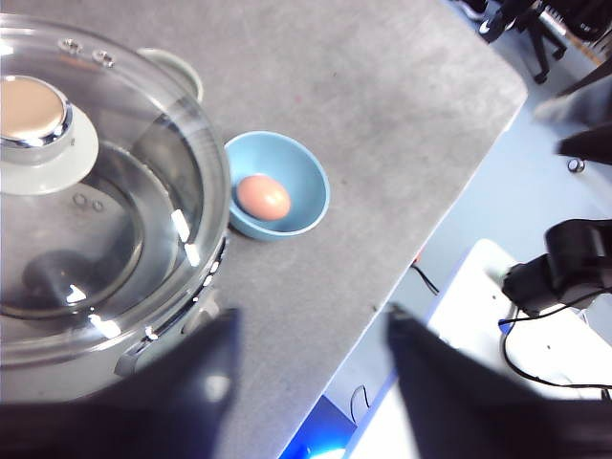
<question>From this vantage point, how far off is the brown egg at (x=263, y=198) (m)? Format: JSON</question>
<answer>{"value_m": 0.444}</answer>
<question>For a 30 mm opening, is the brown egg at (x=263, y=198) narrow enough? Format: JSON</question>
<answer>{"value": false}</answer>
